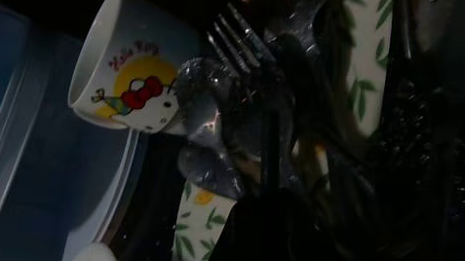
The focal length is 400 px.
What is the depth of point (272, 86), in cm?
14.1
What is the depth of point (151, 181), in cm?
31.2
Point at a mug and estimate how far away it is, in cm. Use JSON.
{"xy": [136, 46], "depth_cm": 23.1}
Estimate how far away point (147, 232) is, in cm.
29.5
